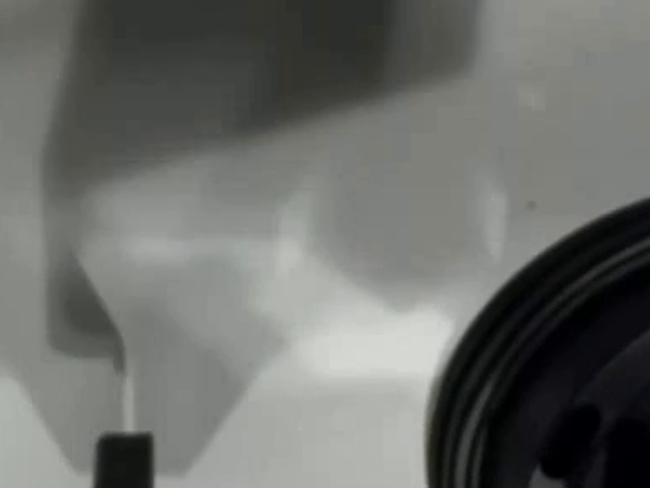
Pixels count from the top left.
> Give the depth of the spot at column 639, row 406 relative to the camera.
15.6 cm
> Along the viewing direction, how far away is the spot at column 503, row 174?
16.8 cm
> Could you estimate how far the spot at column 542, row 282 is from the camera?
16.5 cm
